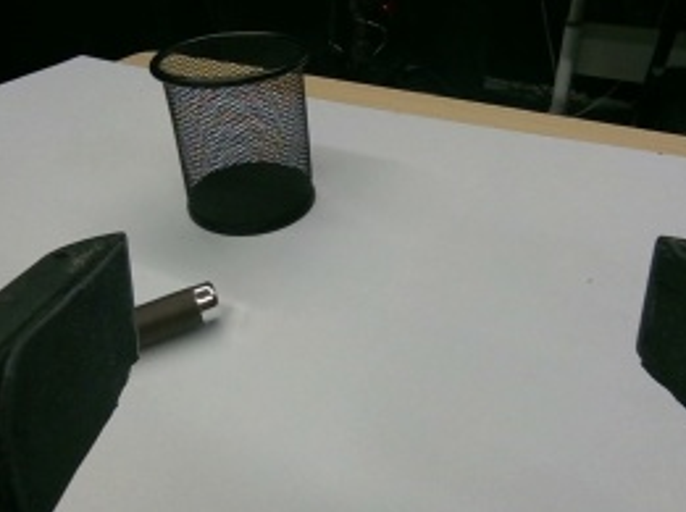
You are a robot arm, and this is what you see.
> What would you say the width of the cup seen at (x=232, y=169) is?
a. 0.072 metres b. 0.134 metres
a
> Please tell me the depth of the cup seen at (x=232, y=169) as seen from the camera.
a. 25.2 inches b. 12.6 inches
b
